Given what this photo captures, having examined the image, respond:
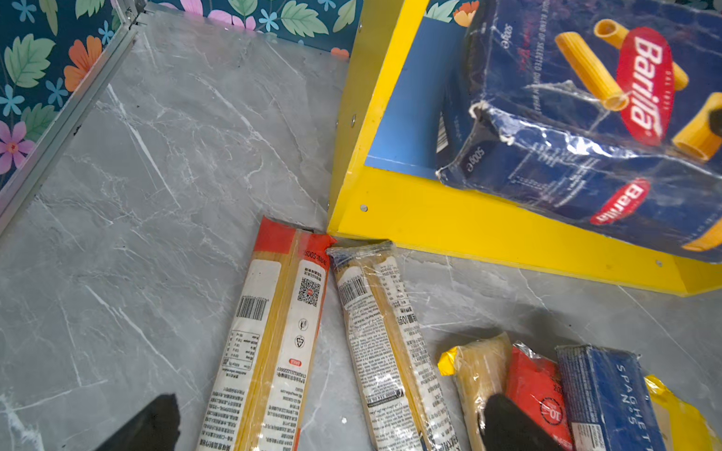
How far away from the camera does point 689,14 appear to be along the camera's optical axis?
24.3cm

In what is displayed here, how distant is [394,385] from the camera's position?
29.6cm

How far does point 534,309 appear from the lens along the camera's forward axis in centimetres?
40.8

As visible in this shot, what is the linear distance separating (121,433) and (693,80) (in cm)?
34.1

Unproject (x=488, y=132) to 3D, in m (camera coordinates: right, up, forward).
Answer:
(0.069, 0.048, 0.182)

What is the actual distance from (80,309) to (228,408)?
17.4cm

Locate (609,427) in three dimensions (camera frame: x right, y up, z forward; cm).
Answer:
(20.0, -15.4, 26.9)

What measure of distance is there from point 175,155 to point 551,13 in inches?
15.36

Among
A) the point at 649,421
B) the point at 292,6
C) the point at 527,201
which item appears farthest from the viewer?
the point at 292,6

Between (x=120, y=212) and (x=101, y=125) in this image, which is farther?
(x=101, y=125)

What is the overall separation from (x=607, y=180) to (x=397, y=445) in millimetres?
248

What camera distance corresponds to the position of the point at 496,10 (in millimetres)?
210

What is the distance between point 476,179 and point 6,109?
522 mm

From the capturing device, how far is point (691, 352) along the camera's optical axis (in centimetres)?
44.0

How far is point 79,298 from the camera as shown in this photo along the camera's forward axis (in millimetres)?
279

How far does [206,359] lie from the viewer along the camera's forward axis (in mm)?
287

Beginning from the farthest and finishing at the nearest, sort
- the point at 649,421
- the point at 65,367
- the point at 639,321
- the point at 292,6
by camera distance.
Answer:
the point at 292,6 → the point at 639,321 → the point at 649,421 → the point at 65,367

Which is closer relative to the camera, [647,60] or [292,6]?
[647,60]

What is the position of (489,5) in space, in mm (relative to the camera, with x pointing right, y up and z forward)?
(81, 132, 213)

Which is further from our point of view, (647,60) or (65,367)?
(65,367)

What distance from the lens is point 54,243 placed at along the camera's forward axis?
0.294 m

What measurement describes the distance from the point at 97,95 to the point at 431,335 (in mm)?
505

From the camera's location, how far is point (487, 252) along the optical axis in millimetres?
413
